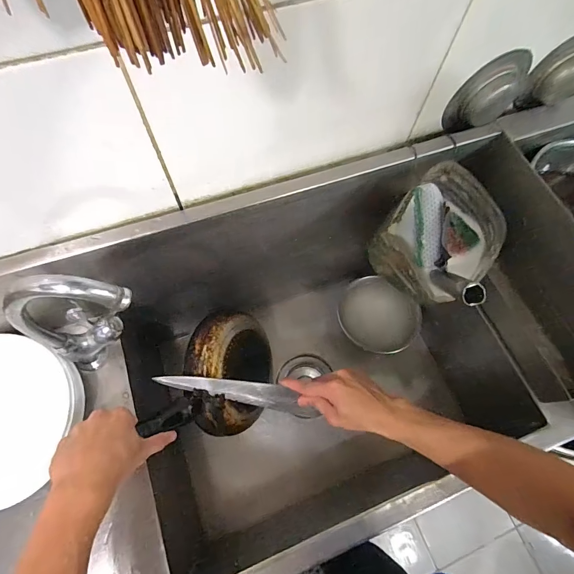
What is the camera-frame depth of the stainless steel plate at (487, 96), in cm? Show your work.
Edge pixels: (442, 129), (532, 55)
True span parallel to the image plane ≈ 14.0 cm
Span in pixels = sqrt((532 - 442)^2 + (129 - 55)^2) = 117 px
Focal length ≈ 350 px
Depth = focal length * true span / span in pixels = 350 * 14.0 / 117 = 41.9 cm
